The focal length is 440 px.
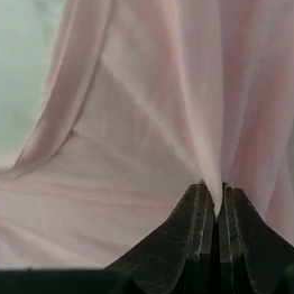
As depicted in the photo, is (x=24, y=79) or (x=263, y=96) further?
(x=24, y=79)

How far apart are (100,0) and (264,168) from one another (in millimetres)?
133

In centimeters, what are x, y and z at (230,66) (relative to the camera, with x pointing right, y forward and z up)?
(3.9, 20.3, 3.8)

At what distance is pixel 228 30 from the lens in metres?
0.203

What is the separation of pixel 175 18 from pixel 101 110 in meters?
0.079

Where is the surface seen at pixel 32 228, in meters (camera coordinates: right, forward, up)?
(-0.078, 0.323, -0.057)

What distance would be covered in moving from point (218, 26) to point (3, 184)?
0.204m

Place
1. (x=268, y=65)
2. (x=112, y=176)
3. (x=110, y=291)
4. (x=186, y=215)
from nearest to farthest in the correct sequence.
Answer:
(x=110, y=291), (x=186, y=215), (x=268, y=65), (x=112, y=176)

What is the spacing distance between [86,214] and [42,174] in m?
0.044

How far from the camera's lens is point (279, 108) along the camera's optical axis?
0.659 feet

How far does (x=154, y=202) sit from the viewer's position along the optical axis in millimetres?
260

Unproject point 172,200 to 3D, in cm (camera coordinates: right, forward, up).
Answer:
(1.5, 25.2, -3.0)

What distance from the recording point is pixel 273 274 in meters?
0.072

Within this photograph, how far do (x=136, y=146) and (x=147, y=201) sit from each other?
0.110ft

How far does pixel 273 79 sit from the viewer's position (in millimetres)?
200

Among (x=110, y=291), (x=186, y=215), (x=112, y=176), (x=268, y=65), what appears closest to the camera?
(x=110, y=291)

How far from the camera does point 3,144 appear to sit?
1.118ft

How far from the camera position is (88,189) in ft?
0.944

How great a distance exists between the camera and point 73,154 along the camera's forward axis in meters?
0.290

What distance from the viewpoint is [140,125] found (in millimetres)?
253

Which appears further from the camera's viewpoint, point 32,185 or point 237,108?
point 32,185

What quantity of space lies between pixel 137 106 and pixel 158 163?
35mm

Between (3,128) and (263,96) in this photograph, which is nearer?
(263,96)
